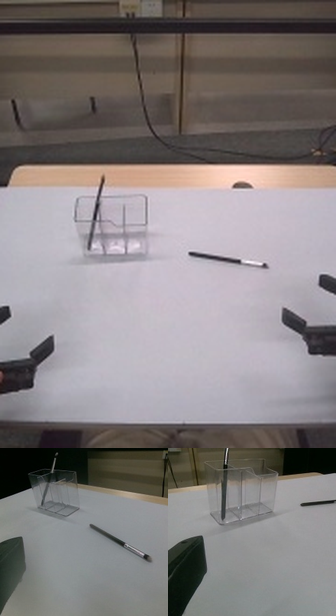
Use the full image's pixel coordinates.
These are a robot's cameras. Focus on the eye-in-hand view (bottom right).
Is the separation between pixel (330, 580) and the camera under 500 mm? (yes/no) Yes.
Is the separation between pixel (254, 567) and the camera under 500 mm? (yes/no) Yes.
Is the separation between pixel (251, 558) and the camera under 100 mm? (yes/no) No.
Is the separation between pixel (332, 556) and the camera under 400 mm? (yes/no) Yes.
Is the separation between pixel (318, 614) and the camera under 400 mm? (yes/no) Yes.
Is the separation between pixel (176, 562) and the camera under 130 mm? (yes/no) Yes.
